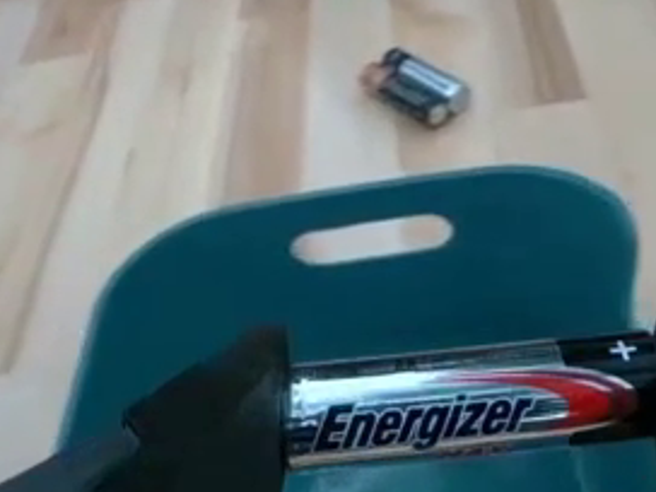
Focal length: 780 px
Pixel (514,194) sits 215 millimeters from the camera.
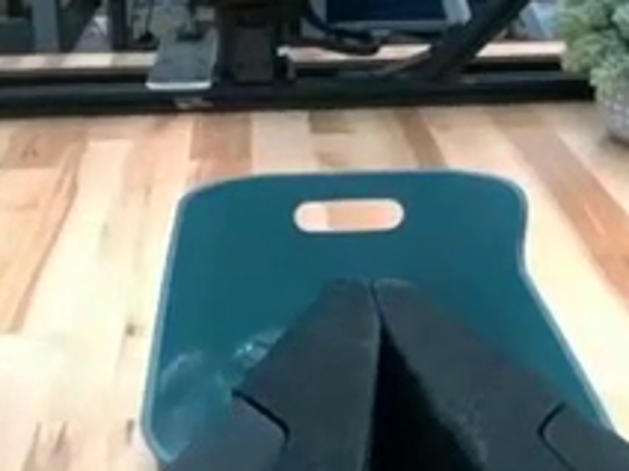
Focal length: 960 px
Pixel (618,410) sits 407 millimeters from the camera.
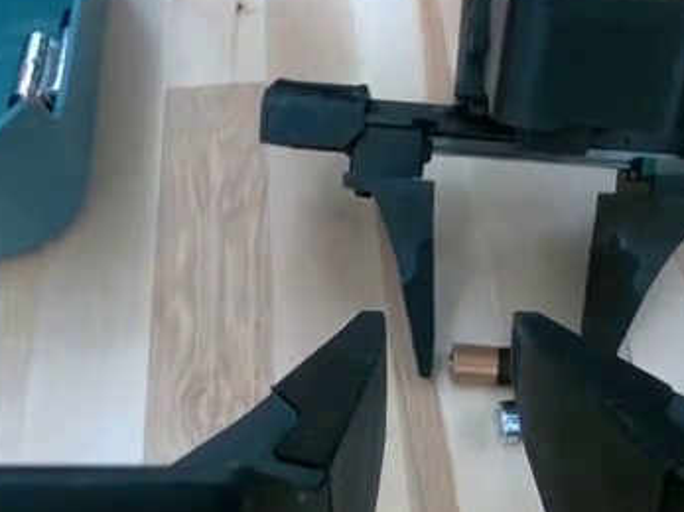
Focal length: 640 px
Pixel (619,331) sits 220 millimeters from the camera.
